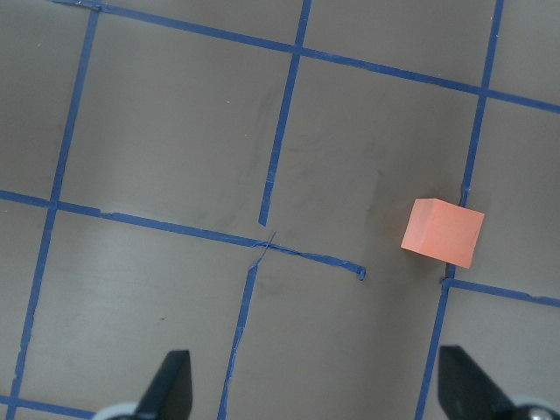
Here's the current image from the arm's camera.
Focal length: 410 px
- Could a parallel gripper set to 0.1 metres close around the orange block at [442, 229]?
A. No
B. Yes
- B.
